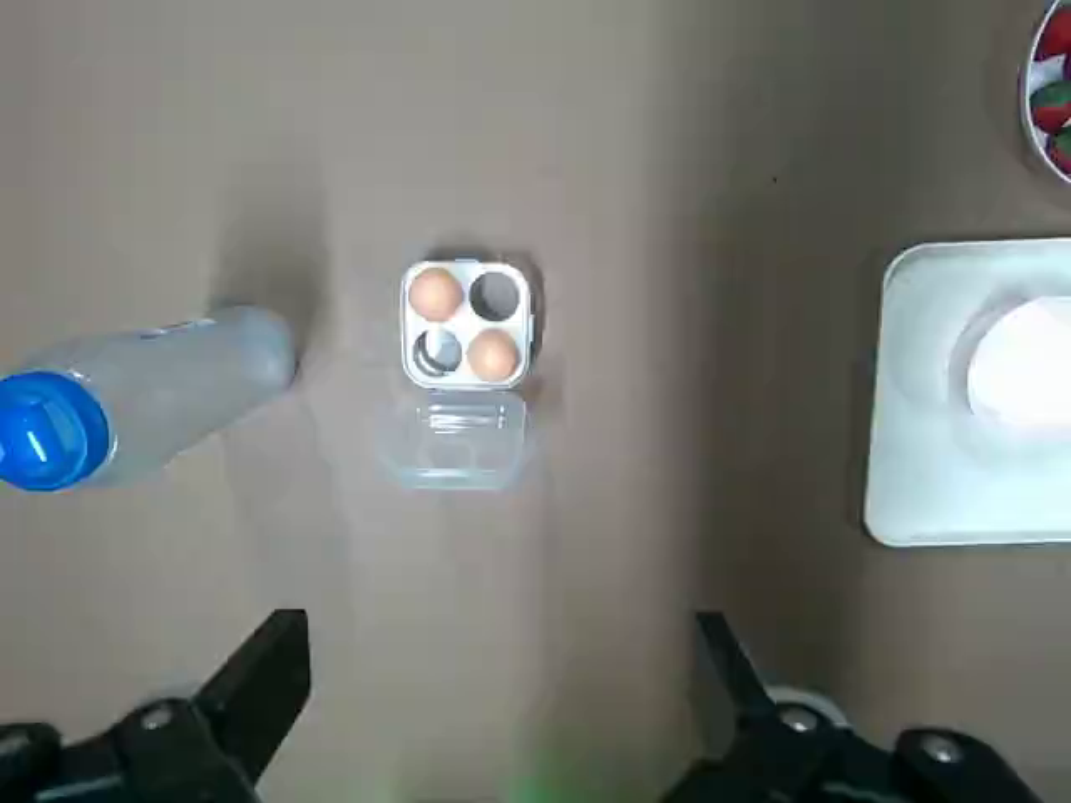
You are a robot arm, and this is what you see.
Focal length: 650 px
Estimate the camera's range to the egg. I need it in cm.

Approximately 50 cm

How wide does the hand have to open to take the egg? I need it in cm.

Approximately 4 cm

